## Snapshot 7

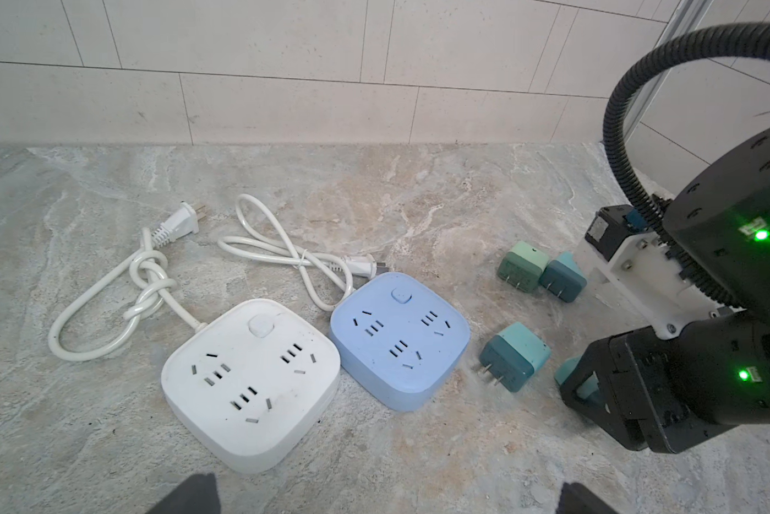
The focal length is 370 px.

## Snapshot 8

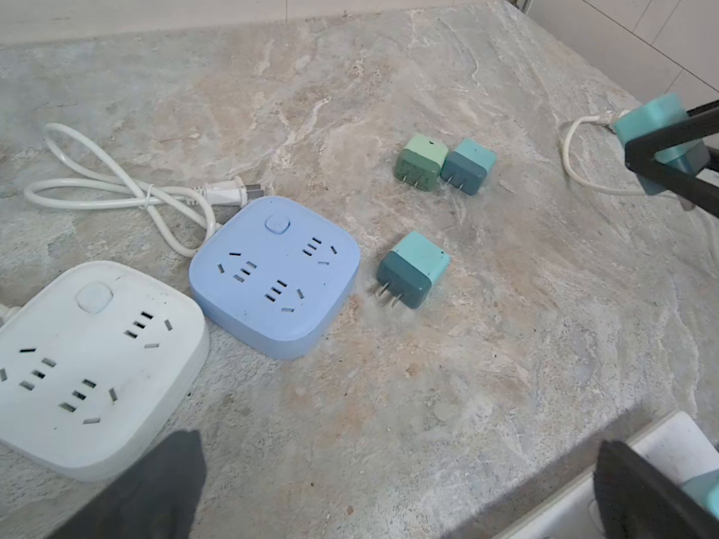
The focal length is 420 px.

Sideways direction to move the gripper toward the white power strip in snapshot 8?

left

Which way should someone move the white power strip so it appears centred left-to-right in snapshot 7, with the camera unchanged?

right

